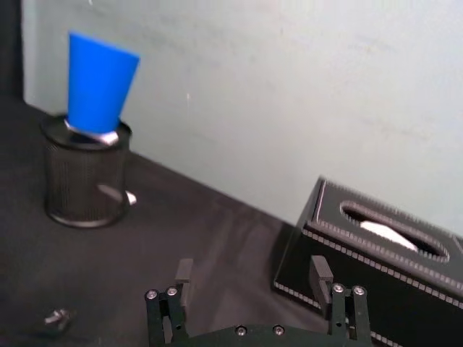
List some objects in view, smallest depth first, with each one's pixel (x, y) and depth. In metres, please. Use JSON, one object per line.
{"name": "small metal object", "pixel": [56, 316], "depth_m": 0.217}
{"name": "blue cup", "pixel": [100, 74], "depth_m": 0.248}
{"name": "black tissue box", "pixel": [414, 298], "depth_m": 0.255}
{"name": "black mesh pen holder", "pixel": [85, 176], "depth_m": 0.271}

